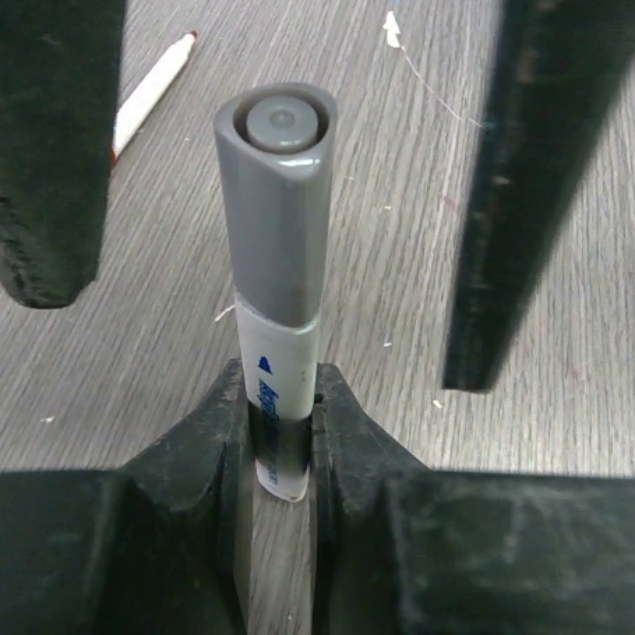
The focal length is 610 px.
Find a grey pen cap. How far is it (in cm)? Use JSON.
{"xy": [275, 122], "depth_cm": 5.8}
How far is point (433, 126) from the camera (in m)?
0.24
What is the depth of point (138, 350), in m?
0.18
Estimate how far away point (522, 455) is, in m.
0.16
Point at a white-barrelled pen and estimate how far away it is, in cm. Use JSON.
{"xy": [140, 103], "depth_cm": 23.9}
